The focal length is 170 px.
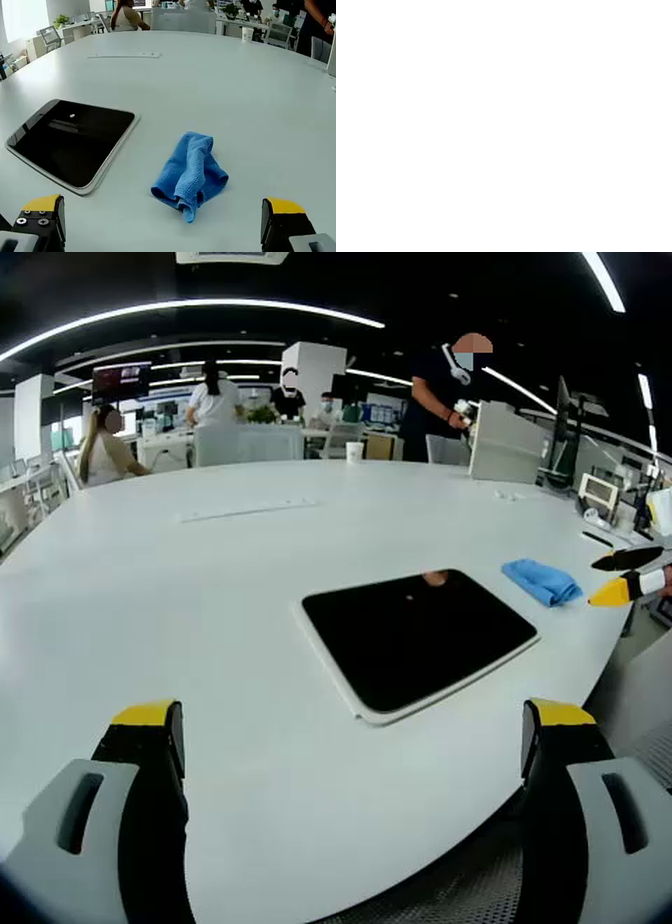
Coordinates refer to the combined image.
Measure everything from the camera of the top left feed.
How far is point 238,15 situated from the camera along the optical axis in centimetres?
266.8

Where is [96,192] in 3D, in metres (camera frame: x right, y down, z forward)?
(-0.082, 0.079, 0.179)

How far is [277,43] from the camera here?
2.254 meters

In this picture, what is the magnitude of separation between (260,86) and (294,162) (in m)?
0.251

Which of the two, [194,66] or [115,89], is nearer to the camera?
[115,89]

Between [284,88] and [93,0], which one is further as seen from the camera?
[93,0]

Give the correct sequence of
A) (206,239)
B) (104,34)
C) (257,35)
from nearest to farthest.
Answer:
(206,239) < (104,34) < (257,35)

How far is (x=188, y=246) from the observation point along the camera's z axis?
0.448 feet

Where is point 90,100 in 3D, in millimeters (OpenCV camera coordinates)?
(-161, -53, 334)

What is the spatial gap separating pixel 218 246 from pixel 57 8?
576.6cm

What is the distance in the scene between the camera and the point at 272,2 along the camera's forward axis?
2851mm

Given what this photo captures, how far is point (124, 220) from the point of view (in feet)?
0.513

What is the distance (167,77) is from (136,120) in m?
0.186

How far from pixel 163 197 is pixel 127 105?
0.199 m

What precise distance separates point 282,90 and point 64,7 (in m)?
5.770

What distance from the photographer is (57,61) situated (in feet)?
1.987

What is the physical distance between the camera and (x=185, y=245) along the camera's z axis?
5.41 inches

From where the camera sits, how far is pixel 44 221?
6.2 cm

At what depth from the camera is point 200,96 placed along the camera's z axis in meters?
0.347

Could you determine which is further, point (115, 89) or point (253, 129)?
point (115, 89)

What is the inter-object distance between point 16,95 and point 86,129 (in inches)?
14.67

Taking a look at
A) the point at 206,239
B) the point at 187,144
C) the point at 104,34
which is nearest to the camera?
the point at 206,239

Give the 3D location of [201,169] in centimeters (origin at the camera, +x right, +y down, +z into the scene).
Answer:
(3.3, 4.2, 16.4)
